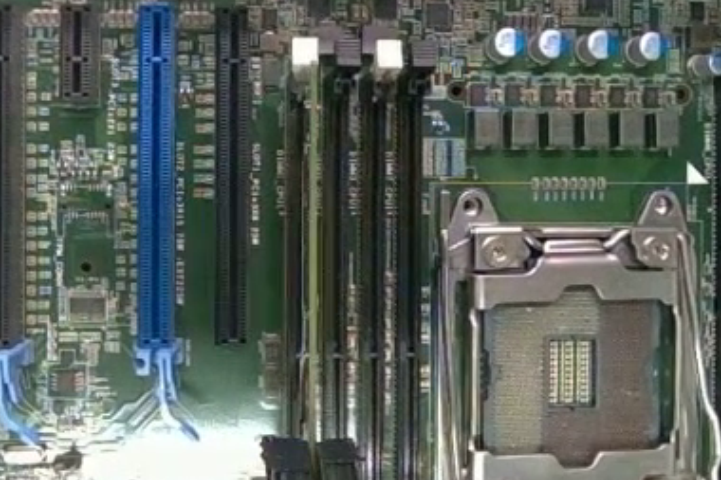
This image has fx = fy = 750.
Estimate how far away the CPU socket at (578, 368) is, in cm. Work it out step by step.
Actual size ≈ 7.9 cm
Opposite edges: (435, 368), (704, 368)
Size in pixels = 704 - 435 = 269 px
Distance = focal length × actual size / size in pixels = 750 × 7.9 / 269 = 22.0 cm
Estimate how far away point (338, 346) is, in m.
0.21
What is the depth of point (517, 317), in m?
0.21
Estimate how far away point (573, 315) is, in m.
0.21
